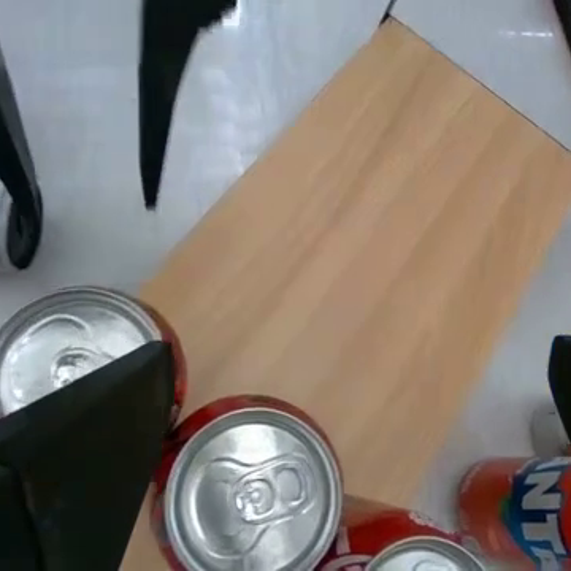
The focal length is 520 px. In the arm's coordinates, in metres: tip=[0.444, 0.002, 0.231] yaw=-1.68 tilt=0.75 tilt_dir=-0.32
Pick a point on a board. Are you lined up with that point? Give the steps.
Board: at (402, 252)
Spot straight below the gripper: (304, 415)
Error right in the picture ≈ 0.084 m
Error up in the picture ≈ 0.120 m
Picture right, in the arm's axes = (cos(yaw), sin(yaw)) = (cos(-1.68), sin(-1.68)) = (-0.109, -0.994)
Picture up, in the arm's axes = (-sin(yaw), cos(yaw)) = (0.994, -0.109)
Move = error right × picture right + error up × picture up = 0.084 × (-0.109, -0.994) + 0.120 × (0.994, -0.109) = (0.110, -0.097) m
Goal = tip + move = (0.444, 0.002) + (0.110, -0.097) = (0.554, -0.095) m
Distance to move = √(0.110² + (-0.097)²) = 0.147 m
Lined up (within 0.02 m)? 0.147 ≥ 0.02, so no
